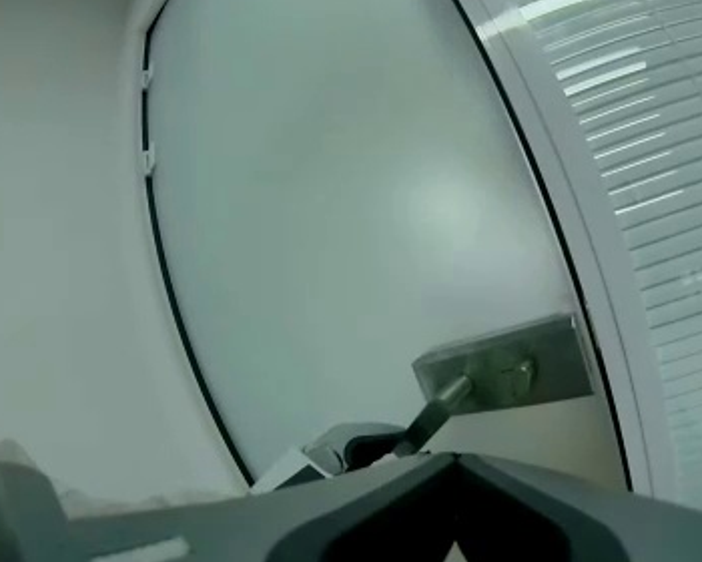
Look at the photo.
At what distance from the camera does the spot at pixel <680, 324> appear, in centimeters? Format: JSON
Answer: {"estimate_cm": 18.5}
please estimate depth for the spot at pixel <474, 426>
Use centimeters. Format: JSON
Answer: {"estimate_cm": 35.3}
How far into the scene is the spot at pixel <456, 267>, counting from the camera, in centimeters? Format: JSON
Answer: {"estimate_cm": 34.6}
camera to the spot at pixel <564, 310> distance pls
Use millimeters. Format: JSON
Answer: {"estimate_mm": 270}
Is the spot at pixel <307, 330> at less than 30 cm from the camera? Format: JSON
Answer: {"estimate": false}
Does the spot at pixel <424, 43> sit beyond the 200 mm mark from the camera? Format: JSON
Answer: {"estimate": true}
